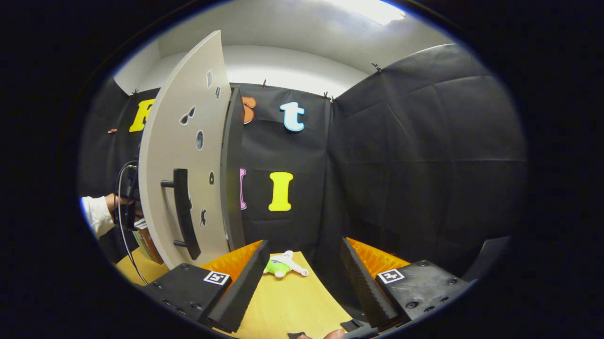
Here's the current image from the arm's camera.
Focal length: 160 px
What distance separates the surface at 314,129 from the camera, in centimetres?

Approximately 119.6 centimetres.

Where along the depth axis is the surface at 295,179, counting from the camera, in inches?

Approximately 45.0 inches.

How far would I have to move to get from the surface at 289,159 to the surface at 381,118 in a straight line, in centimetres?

Approximately 71.5 centimetres.

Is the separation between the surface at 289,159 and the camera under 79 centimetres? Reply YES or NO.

NO.

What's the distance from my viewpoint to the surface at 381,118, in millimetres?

Approximately 688 millimetres.

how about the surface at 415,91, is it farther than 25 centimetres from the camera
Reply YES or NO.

YES.

